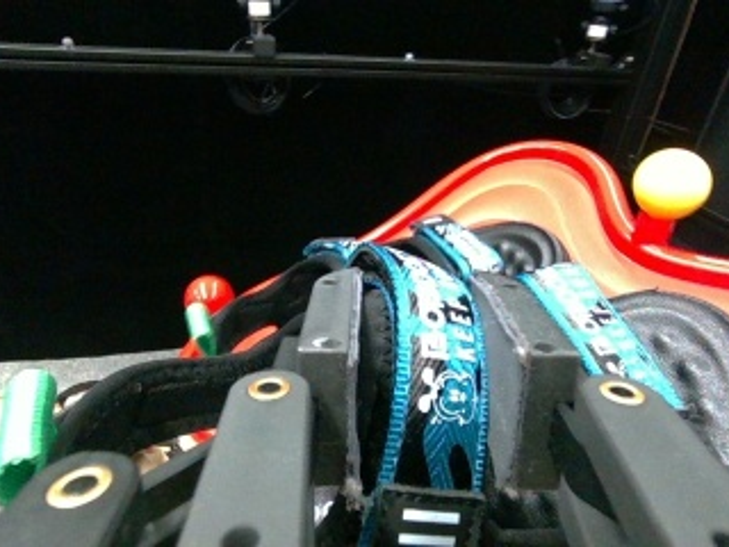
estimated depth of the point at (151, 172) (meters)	1.20
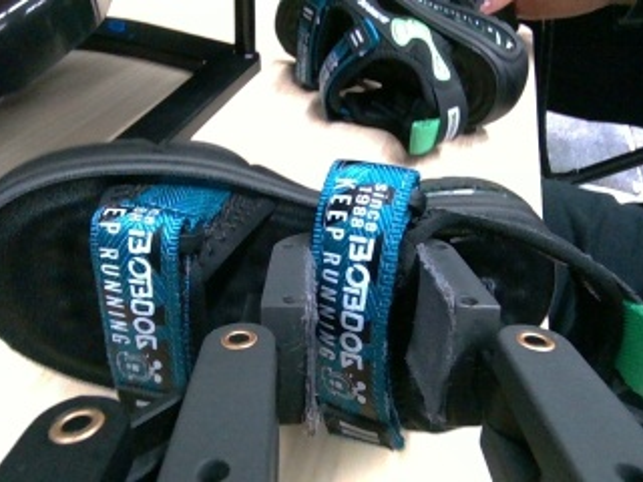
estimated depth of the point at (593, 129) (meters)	1.65
